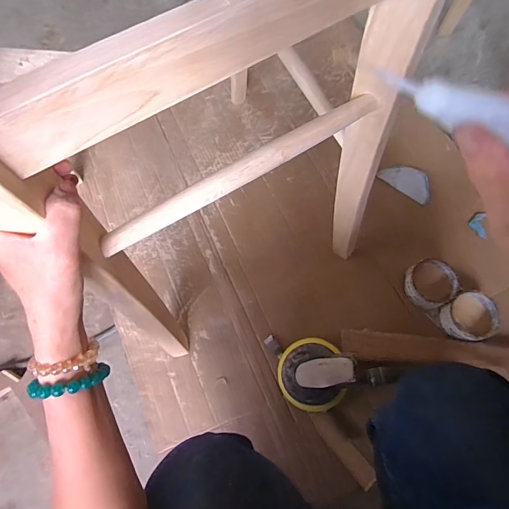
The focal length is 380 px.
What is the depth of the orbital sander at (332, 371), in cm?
62.7
